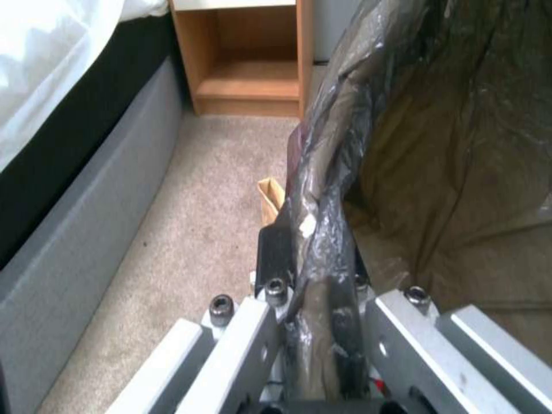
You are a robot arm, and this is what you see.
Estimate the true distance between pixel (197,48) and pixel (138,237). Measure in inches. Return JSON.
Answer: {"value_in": 23.0}
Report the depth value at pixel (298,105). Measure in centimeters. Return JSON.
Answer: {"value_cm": 97.7}
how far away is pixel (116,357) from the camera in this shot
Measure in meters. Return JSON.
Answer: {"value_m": 0.549}
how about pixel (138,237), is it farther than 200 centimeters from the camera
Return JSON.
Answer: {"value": false}
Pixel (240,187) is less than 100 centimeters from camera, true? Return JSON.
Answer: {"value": true}
